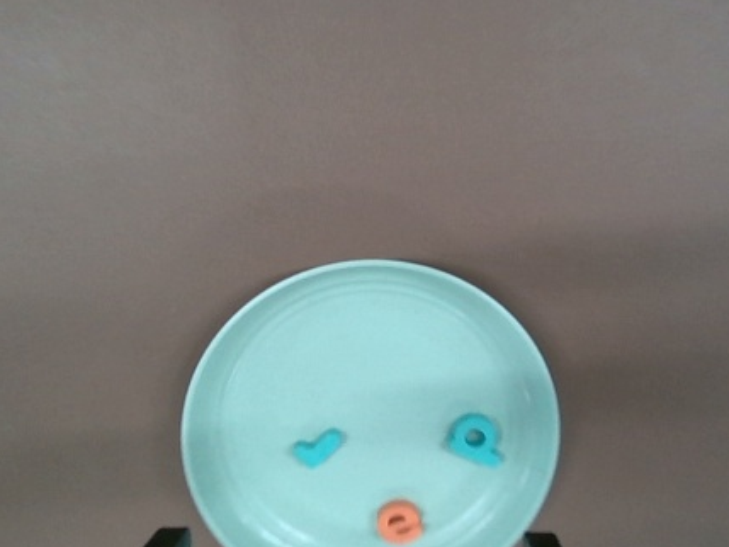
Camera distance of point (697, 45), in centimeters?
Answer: approx. 32.6 cm
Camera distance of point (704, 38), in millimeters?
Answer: approx. 326 mm
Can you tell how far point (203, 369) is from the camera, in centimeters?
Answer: approx. 33.5 cm
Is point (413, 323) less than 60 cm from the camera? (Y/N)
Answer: Y
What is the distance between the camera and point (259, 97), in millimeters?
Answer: approx. 335 mm
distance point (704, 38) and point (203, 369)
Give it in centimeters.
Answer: approx. 30.3 cm
